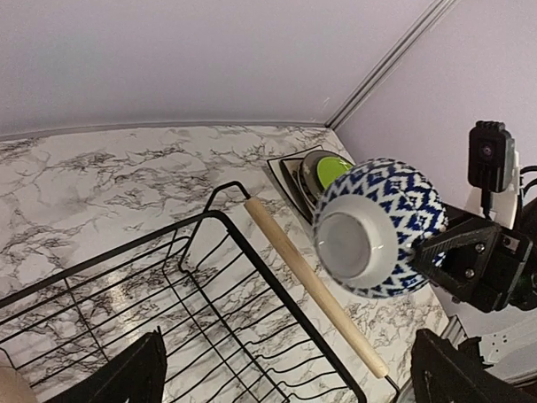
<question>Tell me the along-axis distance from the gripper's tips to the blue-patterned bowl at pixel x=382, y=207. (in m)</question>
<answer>approx. 0.106 meters</answer>
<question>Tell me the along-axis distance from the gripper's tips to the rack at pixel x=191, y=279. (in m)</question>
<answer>approx. 0.278 meters</answer>
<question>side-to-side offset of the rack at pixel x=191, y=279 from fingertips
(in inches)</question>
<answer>5.7 inches left</answer>
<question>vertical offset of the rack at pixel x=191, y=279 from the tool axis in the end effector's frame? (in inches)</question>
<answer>8.2 inches down</answer>
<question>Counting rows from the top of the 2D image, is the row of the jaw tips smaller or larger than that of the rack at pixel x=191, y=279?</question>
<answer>larger</answer>
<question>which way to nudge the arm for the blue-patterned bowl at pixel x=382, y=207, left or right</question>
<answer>right</answer>
